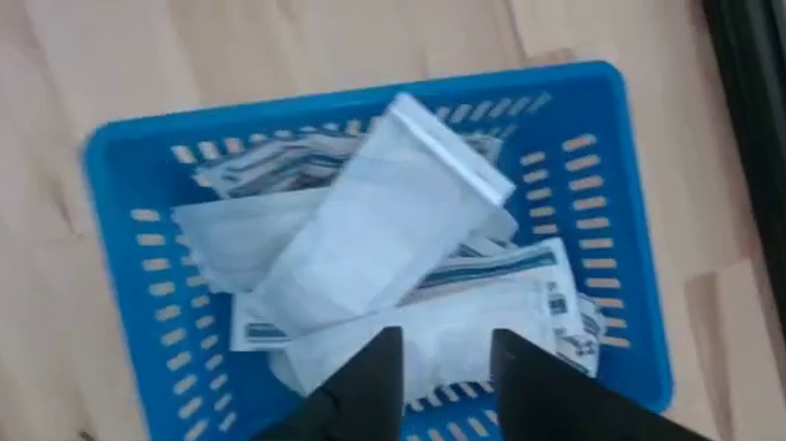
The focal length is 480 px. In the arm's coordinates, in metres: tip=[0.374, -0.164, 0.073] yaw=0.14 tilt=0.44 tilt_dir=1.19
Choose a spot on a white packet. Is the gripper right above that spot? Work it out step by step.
White packet: pixel (417, 191)
Going straight down, the gripper lands at: (407, 324)
Gap right in the picture ≈ -0.002 m
Gap up in the picture ≈ 0.039 m
Picture right, in the arm's axes = (cos(yaw), sin(yaw)) = (cos(0.14), sin(0.14)) = (0.990, 0.140)
Picture up, in the arm's axes = (-sin(yaw), cos(yaw)) = (-0.140, 0.990)
Move = gap right × picture right + gap up × picture up = -0.002 × (0.990, 0.140) + 0.039 × (-0.140, 0.990) = (-0.007, 0.038) m
Goal = tip + move = (0.374, -0.164) + (-0.007, 0.038) = (0.367, -0.126) m
Distance to move = √((-0.007)² + 0.038²) = 0.039 m
Lined up (within 0.02 m)? 0.039 ≥ 0.02, so no
